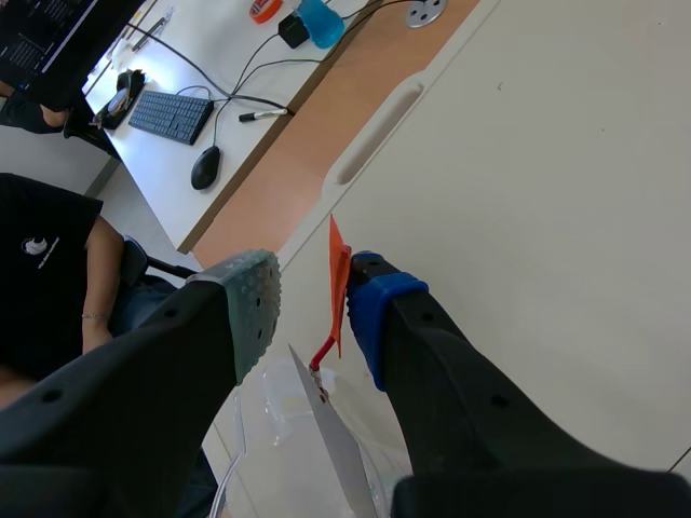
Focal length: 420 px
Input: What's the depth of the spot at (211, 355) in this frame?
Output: Roughly 9.7 centimeters.
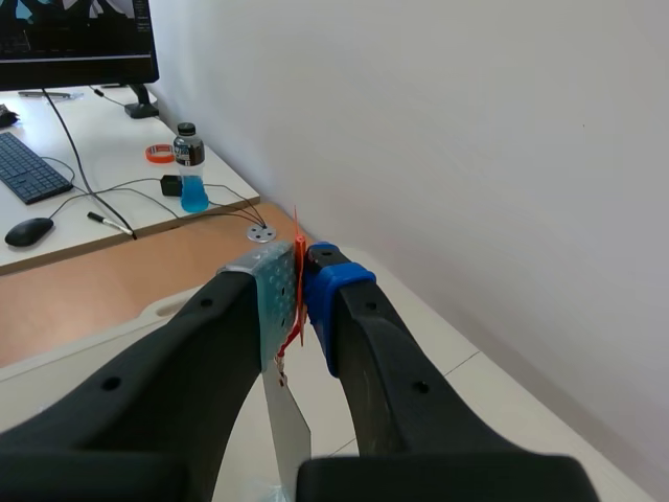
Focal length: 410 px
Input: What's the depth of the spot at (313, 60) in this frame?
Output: Roughly 82.9 centimeters.
